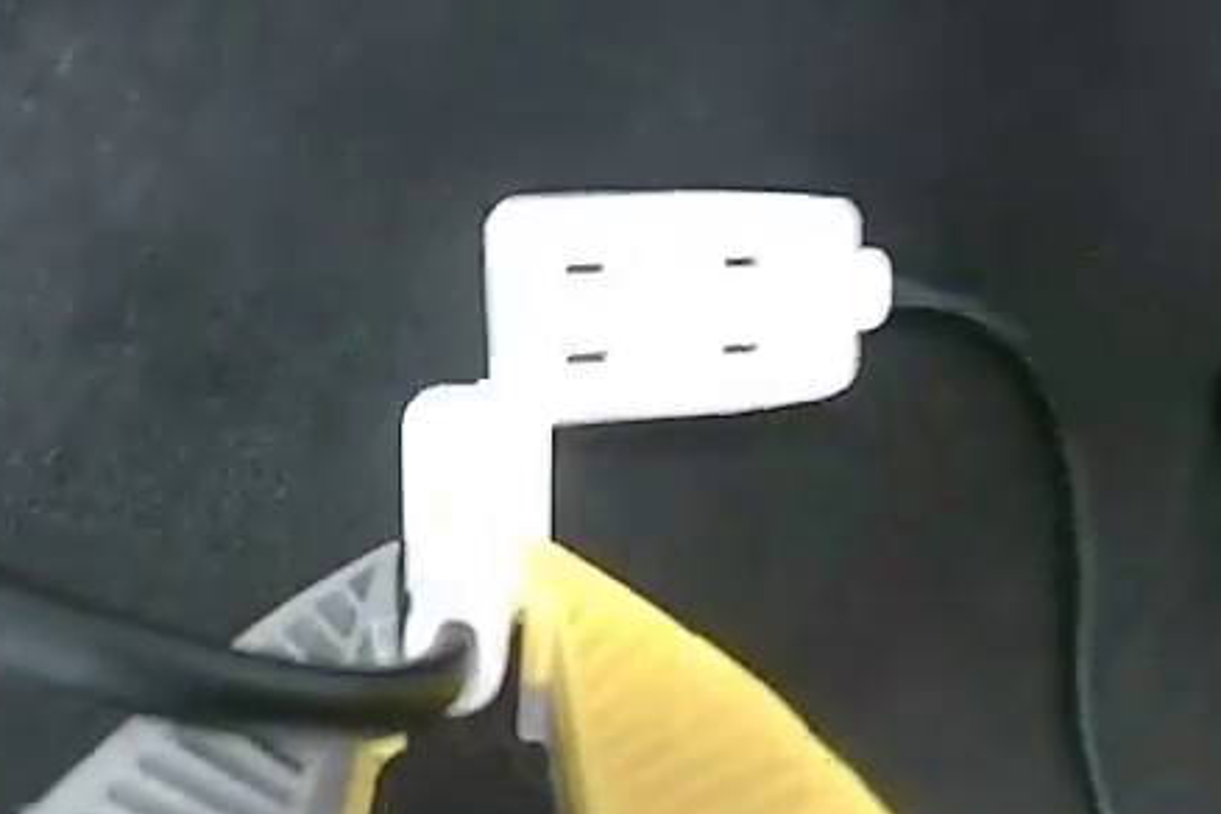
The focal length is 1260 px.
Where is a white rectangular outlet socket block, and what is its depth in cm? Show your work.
Position in the image: (636, 305)
Endpoints: (685, 192), (693, 412)
Size in pixels = √((693 - 685)² + (412 - 192)²) = 220 px
True size ≈ 3.0 cm
Depth = focal length · true size / size in pixels = 1260 · 3.0 / 220 = 17.2 cm
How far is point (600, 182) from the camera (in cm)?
18.5
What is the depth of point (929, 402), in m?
0.204
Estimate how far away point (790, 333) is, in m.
0.174
